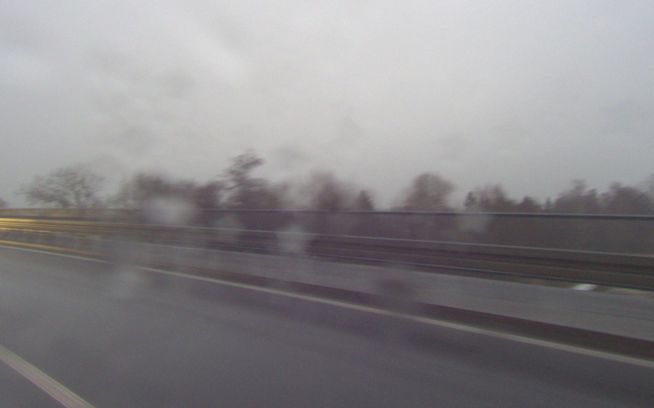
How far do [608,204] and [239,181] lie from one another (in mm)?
32653

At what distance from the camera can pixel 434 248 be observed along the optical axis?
19.6ft

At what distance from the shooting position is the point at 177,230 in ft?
32.2

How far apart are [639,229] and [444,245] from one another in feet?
7.63

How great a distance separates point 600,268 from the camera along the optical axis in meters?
4.73

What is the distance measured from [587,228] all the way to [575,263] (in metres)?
1.31

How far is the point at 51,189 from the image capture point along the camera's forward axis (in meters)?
55.5

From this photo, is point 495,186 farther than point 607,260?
Yes

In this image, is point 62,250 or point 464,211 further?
point 62,250

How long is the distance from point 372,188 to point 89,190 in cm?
3882

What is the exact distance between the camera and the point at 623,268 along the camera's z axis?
4625mm

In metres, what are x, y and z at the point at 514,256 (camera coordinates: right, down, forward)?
(2.18, 0.59, 5.30)

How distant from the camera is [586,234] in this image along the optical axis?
5.88 meters

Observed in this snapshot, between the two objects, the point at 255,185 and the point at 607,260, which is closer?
the point at 607,260

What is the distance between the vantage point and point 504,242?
535 cm

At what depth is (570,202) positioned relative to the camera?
598 cm

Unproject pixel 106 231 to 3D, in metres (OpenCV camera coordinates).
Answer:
(-5.82, 0.70, 11.80)

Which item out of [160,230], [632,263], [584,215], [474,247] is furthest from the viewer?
[160,230]

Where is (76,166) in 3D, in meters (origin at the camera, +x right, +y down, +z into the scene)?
(-31.79, -4.59, 56.48)

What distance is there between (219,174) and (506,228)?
32.0 metres

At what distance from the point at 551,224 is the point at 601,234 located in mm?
595

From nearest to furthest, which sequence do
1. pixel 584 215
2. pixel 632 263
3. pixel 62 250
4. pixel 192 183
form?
pixel 632 263 → pixel 584 215 → pixel 62 250 → pixel 192 183

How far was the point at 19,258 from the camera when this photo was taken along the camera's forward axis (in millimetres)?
10771
